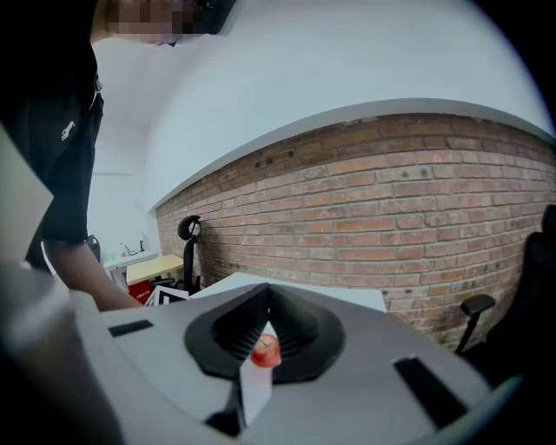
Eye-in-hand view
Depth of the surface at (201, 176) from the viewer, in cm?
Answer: 79.2
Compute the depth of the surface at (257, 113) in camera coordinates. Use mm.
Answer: 460
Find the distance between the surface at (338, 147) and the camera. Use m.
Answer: 0.460
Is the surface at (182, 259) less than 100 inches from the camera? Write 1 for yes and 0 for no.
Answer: 1
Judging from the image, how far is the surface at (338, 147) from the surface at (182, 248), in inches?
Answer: 61.1
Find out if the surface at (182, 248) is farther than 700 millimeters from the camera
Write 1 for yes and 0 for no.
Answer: 1
